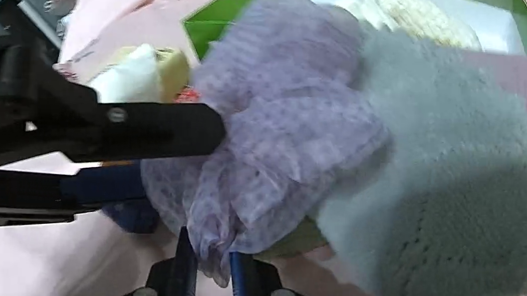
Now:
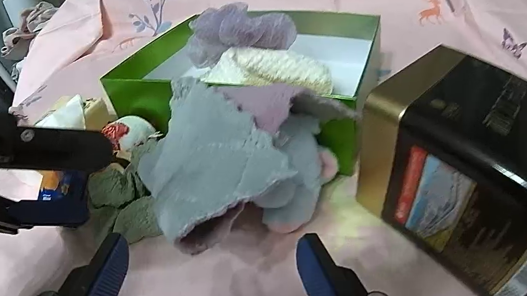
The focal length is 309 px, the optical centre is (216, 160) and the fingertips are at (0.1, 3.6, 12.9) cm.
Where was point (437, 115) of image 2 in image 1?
out of view
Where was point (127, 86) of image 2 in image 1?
[218, 32]
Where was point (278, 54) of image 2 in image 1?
[425, 6]
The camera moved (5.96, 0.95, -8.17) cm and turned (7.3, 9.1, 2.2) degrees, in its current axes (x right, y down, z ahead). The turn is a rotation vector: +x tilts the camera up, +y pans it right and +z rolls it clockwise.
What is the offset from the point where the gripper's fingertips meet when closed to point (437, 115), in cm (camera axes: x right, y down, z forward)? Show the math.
Same point in image 1: out of view, so can't triangulate
Depth by eye ≈ 12.0 cm
Right of the camera ≈ 10.7 cm
Down from the camera ≈ -2.1 cm
Offset = (right, down, depth) - fingertips = (10.7, -2.1, 12.0) - (0.1, 3.6, 12.9) = (10.6, -5.7, -0.9) cm
Between the fingers? no
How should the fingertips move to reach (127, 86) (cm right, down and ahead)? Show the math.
Same point in image 1: (218, 32)
Lens distortion: too large to triangulate
Depth by eye ≈ 29.5 cm
Right of the camera ≈ -8.8 cm
Down from the camera ≈ -7.4 cm
Offset = (right, down, depth) - fingertips = (-8.8, -7.4, 29.5) - (0.1, 3.6, 12.9) = (-8.9, -11.0, 16.6) cm
Between the fingers? no
